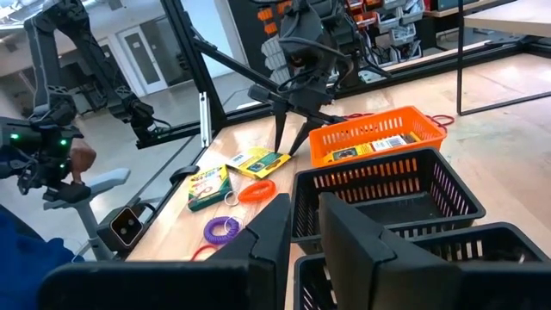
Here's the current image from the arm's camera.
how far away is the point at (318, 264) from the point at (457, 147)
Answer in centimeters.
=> Approx. 29.0cm
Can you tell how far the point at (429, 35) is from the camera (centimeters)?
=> Approx. 213.5cm
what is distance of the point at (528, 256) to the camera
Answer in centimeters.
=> Approx. 17.5cm
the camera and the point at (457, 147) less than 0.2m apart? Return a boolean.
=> False
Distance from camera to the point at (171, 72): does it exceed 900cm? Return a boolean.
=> False
